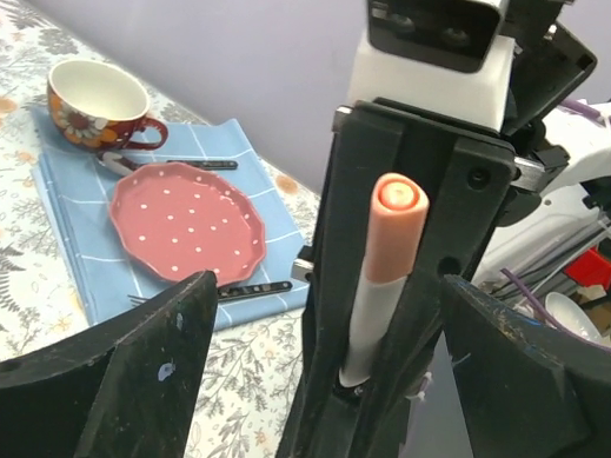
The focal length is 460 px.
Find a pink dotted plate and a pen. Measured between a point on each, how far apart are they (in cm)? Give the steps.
Pink dotted plate: pixel (181, 220), depth ≈ 58.2 cm
Pen: pixel (399, 206), depth ≈ 10.2 cm
Gap in the image plane ≈ 20.3 cm
Depth gap = 58.2 - 10.2 = 48.0 cm
Distance = sqrt(gap in the image plane^2 + depth gap^2) = sqrt(20.3^2 + 48.0^2) = 52.1 cm
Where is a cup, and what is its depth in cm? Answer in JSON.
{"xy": [98, 103], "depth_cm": 58.7}
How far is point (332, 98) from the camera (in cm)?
73.4
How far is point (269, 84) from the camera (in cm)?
74.2
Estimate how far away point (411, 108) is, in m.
0.171
